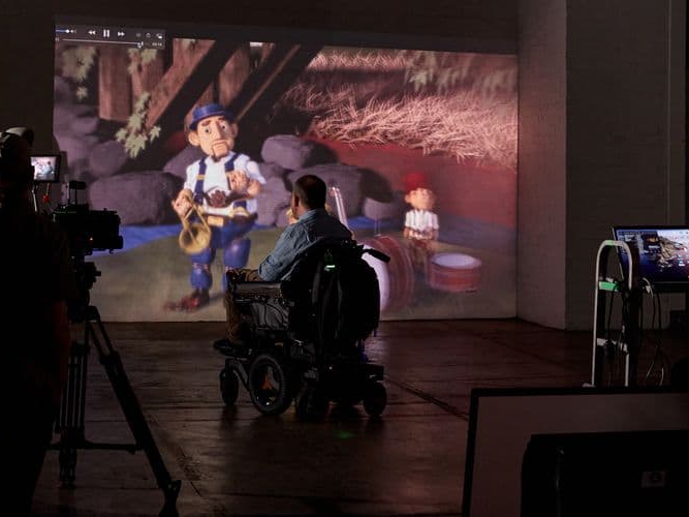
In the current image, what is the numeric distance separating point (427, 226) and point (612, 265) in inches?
68.6

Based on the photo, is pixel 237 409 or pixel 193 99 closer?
pixel 237 409

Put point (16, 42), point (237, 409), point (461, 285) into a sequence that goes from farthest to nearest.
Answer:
point (461, 285), point (16, 42), point (237, 409)

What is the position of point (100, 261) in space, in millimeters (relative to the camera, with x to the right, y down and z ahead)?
(-2162, 23, 10981)

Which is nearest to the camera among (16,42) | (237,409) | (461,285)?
(237,409)

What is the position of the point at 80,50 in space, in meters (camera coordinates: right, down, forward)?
(-2.31, -1.82, 10.80)

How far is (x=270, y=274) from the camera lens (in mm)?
6804

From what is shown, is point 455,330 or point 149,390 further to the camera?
point 455,330

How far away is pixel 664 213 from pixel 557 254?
1097 mm

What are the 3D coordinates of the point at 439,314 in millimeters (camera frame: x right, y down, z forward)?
(905, 536, 11833)

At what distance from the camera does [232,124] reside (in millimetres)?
11214

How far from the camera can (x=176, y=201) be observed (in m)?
11.1

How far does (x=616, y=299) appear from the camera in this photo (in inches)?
453

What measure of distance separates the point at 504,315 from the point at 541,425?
28.8ft

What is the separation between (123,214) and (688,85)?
52.2 feet

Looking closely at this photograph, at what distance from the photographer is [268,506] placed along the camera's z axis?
479cm

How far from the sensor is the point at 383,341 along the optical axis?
1018 cm

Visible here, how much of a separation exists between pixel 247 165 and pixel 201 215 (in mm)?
613

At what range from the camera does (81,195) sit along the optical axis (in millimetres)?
10573

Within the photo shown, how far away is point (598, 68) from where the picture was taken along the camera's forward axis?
11.2 metres

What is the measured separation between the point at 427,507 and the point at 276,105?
273 inches

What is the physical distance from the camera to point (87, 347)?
472 cm

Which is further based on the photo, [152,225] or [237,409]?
[152,225]
